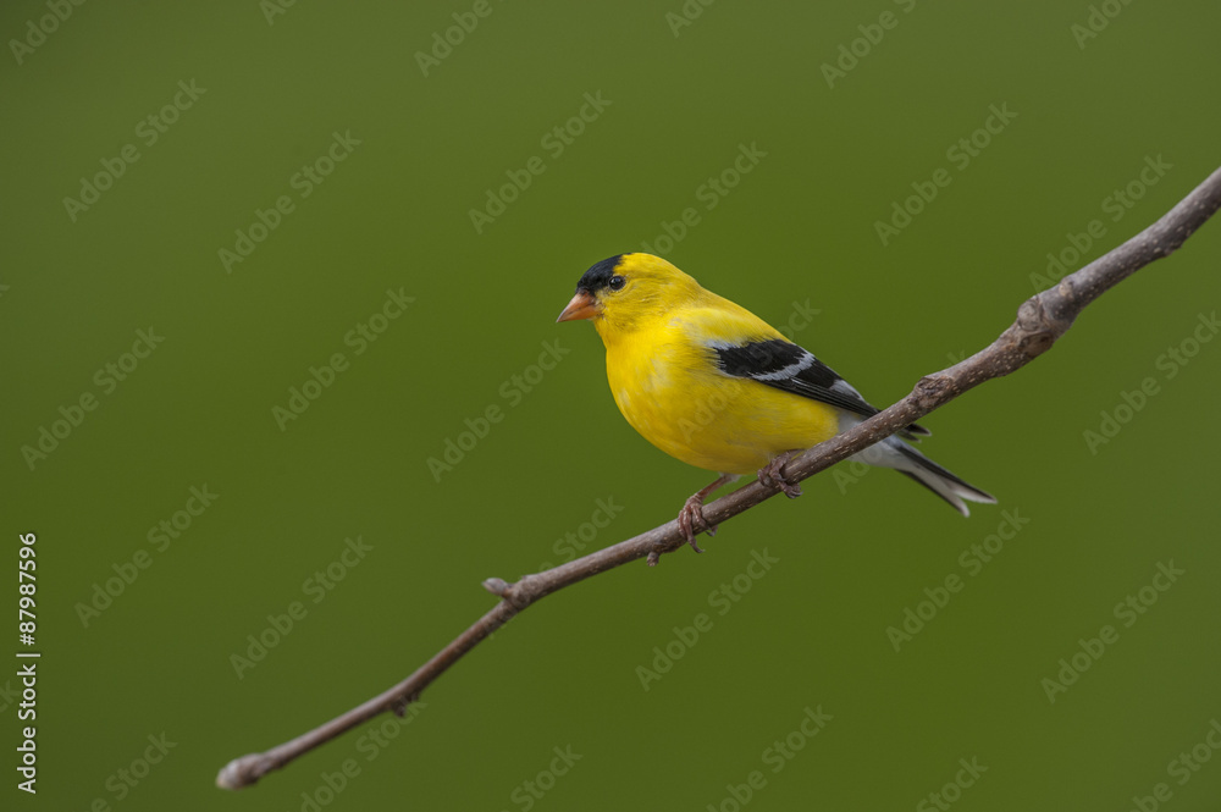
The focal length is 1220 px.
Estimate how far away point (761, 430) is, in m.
0.31
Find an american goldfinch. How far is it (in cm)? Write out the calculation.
Location: (725, 382)
Endpoints: (575, 298), (967, 514)
Apparent size = √((967 - 575)² + (514 - 298)²) = 448 px
Physical size ≈ 11.5 cm
Depth = focal length · physical size / apparent size = 1220 · 11.5 / 448 = 31.3 cm
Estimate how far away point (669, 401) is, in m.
0.30
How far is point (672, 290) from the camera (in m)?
0.33
